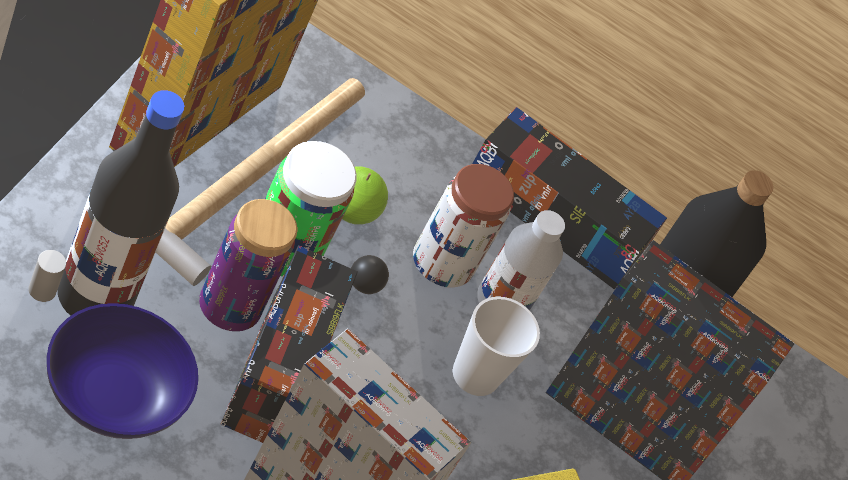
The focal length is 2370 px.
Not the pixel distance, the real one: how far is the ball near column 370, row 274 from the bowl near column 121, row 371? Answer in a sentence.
The real-world distance between the ball near column 370, row 274 and the bowl near column 121, row 371 is approximately 0.28 metres.

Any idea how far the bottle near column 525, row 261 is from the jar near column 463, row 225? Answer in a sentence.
The bottle near column 525, row 261 and the jar near column 463, row 225 are 0.07 metres apart.

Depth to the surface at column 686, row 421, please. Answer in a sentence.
The distance between the camera and the surface at column 686, row 421 comes out to 2.31 metres.

